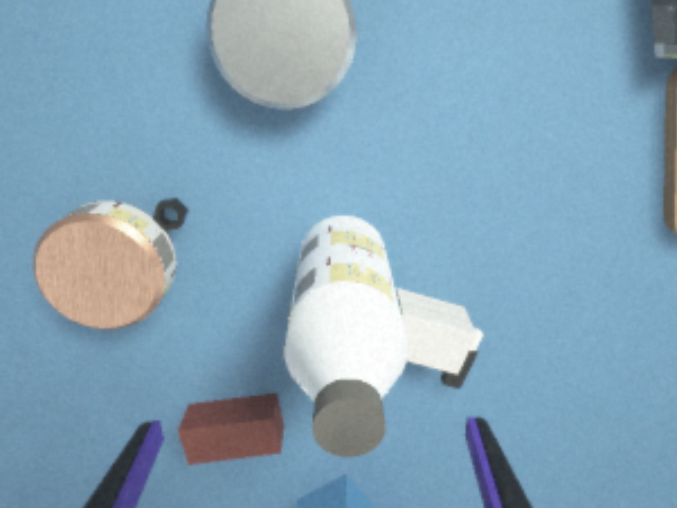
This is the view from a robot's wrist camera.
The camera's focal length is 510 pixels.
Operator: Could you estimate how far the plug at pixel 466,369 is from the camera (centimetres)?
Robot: approximately 40.0 cm
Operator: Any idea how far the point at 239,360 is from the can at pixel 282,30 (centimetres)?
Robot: approximately 25.0 cm
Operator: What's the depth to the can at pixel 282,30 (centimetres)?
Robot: approximately 28.0 cm
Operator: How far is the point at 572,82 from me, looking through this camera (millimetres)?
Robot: approximately 325 mm
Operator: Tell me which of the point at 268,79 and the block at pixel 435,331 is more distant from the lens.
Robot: the block at pixel 435,331
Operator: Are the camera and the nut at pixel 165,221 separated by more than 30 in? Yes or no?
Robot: no
